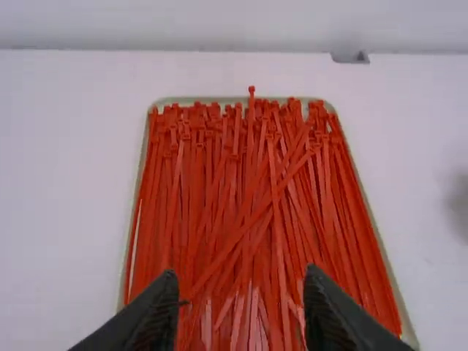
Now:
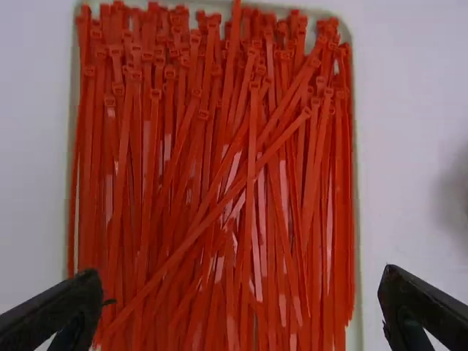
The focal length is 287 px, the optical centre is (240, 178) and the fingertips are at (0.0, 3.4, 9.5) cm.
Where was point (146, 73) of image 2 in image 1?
[193, 137]
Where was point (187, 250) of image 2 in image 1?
[227, 256]
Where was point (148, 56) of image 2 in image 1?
[194, 127]
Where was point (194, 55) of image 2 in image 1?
[225, 125]
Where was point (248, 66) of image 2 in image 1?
[263, 127]
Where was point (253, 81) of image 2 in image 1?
[268, 134]
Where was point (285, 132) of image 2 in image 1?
[297, 164]
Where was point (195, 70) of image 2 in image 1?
[226, 132]
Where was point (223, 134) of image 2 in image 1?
[249, 169]
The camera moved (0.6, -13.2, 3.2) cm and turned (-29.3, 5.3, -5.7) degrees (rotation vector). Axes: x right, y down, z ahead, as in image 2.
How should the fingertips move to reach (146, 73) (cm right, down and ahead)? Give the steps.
Same point in image 1: (193, 137)
Lens distortion: small
Corrected for the turn = (193, 137) rotated by (29.3, -5.3, 5.7) degrees = (163, -53)
Disparity in y = -53 - 73 = -126 px
Pixels from centre = -53 - 178 = -231 px
Depth = (focal length * move down - pixels from centre * move ahead) / disparity = (287 * (-13.2) - (-231) * 3.2) / (-126) = (-3788.4 - (-739.2)) / (-126) = -3049.2 / (-126) = 24.2 cm
Right of the camera = (x - centre x) * depth / focal length = (146 - 240) * 24.2 / 287 = -7.9 cm
Down from the camera = (y - centre y) * depth / focal length = (73 - 178) * 24.2 / 287 = -8.9 cm
Offset = (right, down, depth) - fingertips = (-7.9, -8.9, 24.2) - (0.0, 3.4, 9.5) = (-7.9, -12.3, 14.7) cm
Would closing now pinch that exact spot? no
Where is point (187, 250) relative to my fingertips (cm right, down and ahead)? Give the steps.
Same point in image 1: (227, 256)
Lens distortion: small
Corrected for the turn = (227, 256) rotated by (29.3, -5.3, 5.7) degrees = (199, 103)
Disparity in y = 103 - 250 = -147 px
Pixels from centre = 103 - 178 = -75 px
Depth = (focal length * move down - pixels from centre * move ahead) / disparity = (287 * (-13.2) - (-75) * 3.2) / (-147) = (-3788.4 - (-240)) / (-147) = -3548.4 / (-147) = 24.1 cm
Right of the camera = (x - centre x) * depth / focal length = (187 - 240) * 24.1 / 287 = -4.5 cm
Down from the camera = (y - centre y) * depth / focal length = (250 - 178) * 24.1 / 287 = 6.0 cm
Offset = (right, down, depth) - fingertips = (-4.5, 6.0, 24.1) - (0.0, 3.4, 9.5) = (-4.5, 2.6, 14.6) cm
Would closing now pinch that exact spot? no
